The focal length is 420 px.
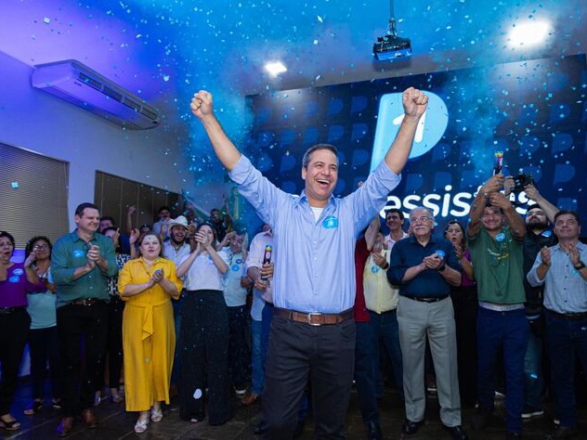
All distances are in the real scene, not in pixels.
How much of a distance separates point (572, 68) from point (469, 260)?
4.01m

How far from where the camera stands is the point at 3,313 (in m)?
3.87

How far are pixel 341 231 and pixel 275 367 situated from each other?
722mm

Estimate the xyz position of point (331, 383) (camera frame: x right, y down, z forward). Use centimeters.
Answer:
(18, 77, 199)

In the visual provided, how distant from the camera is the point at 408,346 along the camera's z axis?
3.50 meters

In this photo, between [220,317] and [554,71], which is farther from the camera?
[554,71]

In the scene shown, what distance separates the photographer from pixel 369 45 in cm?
597

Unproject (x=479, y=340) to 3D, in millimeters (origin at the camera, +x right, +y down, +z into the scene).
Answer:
(1569, 1014, 3585)

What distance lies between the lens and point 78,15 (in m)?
4.71

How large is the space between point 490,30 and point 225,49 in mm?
3533

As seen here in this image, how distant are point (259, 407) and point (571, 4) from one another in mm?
5794

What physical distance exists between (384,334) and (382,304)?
11.7 inches

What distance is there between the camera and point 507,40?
6075mm

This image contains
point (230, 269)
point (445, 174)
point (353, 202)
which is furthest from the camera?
point (445, 174)

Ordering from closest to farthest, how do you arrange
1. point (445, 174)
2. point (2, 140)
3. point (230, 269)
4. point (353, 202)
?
1. point (353, 202)
2. point (230, 269)
3. point (2, 140)
4. point (445, 174)

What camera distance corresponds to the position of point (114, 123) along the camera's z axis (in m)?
7.93

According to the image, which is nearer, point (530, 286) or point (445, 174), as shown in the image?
point (530, 286)

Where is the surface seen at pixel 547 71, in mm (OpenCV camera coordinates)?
(3836, -2252, 6432)

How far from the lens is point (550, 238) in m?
4.18

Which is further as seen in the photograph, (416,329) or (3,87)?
(3,87)

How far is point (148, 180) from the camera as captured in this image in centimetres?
907

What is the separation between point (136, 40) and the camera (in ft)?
17.2

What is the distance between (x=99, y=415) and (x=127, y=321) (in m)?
1.02
